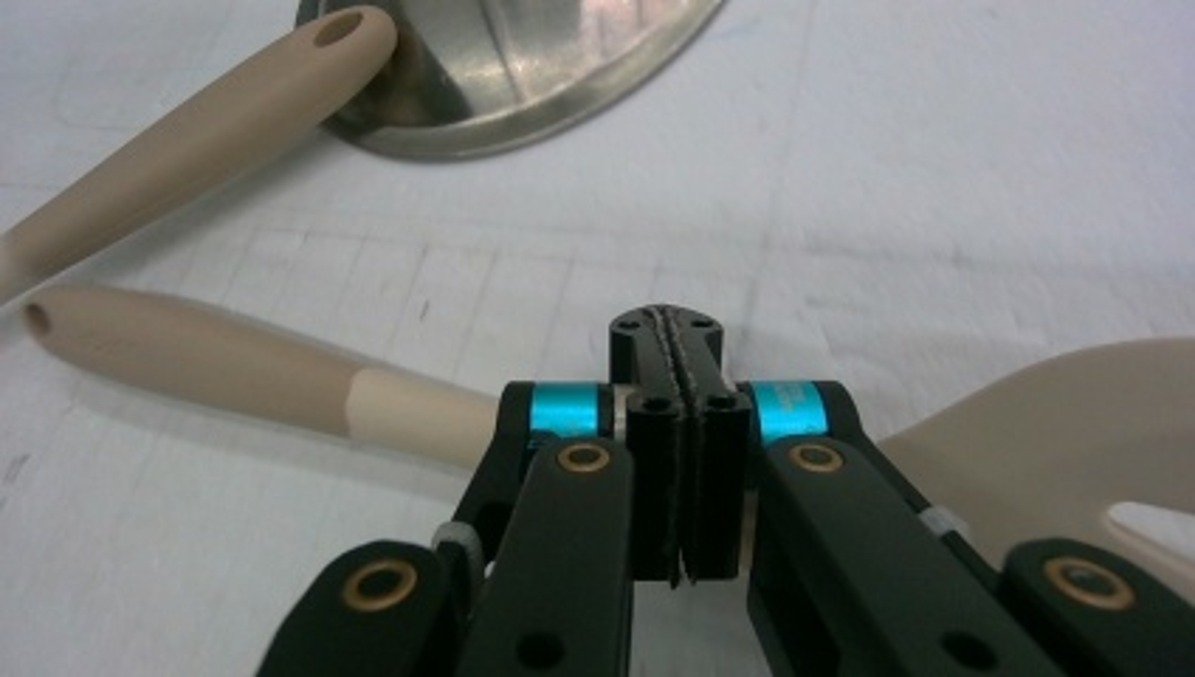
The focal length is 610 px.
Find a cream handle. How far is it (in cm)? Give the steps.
Position in the image: (297, 80)
Edge pixels: (166, 117), (213, 187)
Size in pixels = sqrt((213 - 166)^2 + (187 - 117)^2) = 84 px
Physical size ≈ 2.0 cm
Depth = focal length * physical size / size in pixels = 610 * 2.0 / 84 = 14.5 cm
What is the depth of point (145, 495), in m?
0.15
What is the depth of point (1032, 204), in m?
0.11
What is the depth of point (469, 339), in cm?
13.5
